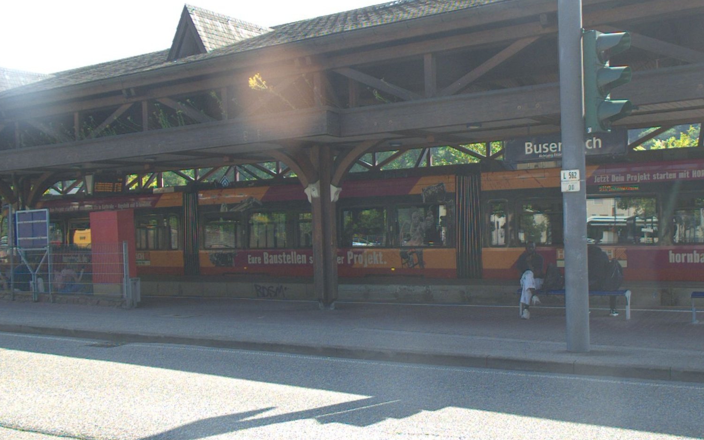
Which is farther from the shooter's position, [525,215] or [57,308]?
[525,215]

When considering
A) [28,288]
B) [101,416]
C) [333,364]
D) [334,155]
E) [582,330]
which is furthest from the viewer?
[28,288]

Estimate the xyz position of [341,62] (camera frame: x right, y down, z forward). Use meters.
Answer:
(-0.19, -2.86, 14.53)

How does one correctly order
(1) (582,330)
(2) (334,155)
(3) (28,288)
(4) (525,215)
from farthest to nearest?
(4) (525,215), (3) (28,288), (2) (334,155), (1) (582,330)

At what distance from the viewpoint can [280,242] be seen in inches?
1045

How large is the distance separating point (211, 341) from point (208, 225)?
793 inches

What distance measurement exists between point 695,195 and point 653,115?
25.0 ft

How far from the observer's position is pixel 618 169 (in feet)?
63.6

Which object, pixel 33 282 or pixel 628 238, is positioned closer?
pixel 33 282

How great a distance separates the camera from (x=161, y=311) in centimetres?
1594

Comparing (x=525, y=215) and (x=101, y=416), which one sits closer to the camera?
(x=101, y=416)

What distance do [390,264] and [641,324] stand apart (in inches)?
484

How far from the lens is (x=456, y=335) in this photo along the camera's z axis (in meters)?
10.8

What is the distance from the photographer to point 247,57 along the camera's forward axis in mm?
14893

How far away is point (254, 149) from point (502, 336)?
6537 mm

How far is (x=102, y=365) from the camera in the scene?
943 centimetres

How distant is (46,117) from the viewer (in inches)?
785

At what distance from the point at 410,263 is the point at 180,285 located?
24.9 feet

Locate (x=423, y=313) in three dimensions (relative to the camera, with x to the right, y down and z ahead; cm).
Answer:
(133, 166, 1394)

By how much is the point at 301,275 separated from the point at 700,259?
12.5 meters

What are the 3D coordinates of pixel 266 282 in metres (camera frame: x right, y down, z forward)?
(-2.62, 1.84, 23.32)

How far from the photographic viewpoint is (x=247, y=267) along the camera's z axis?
2637 cm

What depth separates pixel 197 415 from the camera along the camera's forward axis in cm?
675
